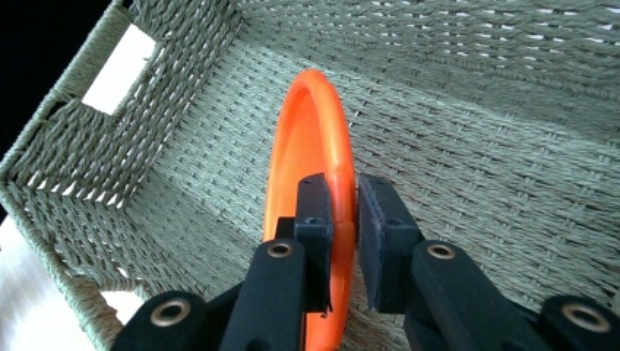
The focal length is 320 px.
Along the viewing direction, how far away is point (549, 22)?
About 17.0cm
Which has more distance from the camera: point (540, 233) or point (250, 114)?
Point (250, 114)
Quick check: how far is point (261, 88) from point (250, 114)?
About 2.9cm
